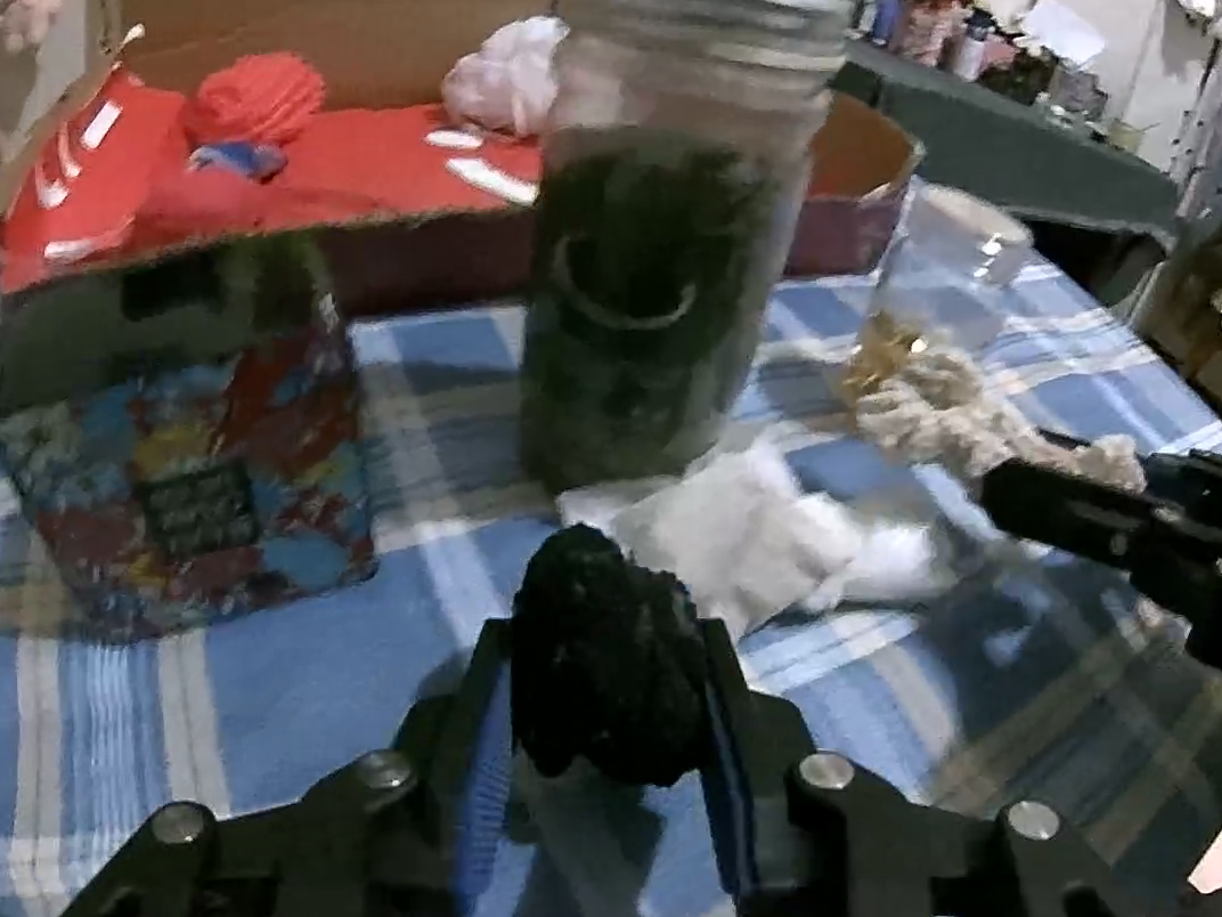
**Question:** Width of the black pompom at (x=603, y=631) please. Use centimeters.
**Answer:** approximately 3.0 cm

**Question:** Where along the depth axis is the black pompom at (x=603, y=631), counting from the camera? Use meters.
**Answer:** approximately 0.101 m

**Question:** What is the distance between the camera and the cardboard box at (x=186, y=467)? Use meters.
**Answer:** approximately 0.108 m

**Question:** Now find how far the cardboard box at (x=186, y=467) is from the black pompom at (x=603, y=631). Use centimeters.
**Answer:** approximately 7.8 cm

